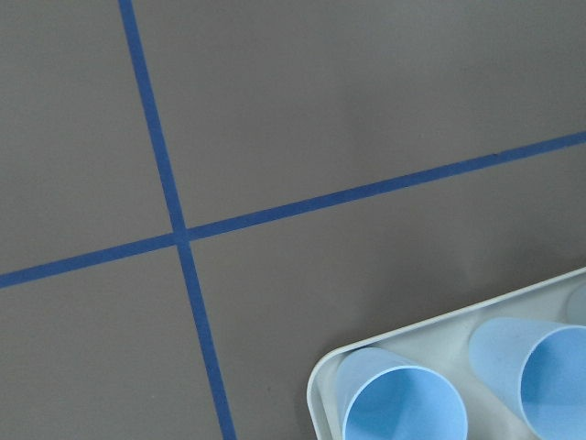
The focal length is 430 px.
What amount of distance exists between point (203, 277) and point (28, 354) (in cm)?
13.7

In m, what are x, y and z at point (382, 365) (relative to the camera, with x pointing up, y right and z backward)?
(-0.091, 0.057, -0.273)

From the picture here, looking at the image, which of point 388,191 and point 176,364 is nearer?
point 176,364

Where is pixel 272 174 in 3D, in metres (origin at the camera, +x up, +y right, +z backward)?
(0.038, -0.017, -0.334)

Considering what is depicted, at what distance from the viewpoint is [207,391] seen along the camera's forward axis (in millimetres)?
323

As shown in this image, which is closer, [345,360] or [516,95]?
[345,360]

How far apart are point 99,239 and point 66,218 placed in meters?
0.029

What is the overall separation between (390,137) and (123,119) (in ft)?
0.688

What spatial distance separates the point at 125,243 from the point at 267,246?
0.107m

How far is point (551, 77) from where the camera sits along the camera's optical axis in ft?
1.187

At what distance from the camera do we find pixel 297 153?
33.7 cm

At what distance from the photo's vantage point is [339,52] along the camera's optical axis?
34.4 centimetres

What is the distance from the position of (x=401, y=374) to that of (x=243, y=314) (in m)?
0.129

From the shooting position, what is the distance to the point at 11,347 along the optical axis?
309mm

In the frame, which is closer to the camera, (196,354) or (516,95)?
(196,354)

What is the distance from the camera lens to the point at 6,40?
318mm

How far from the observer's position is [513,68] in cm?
35.8

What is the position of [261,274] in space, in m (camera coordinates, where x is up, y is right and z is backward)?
(-0.040, -0.025, -0.331)

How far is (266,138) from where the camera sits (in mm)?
335

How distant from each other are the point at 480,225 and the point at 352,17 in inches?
7.85

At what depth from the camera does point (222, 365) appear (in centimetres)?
32.5
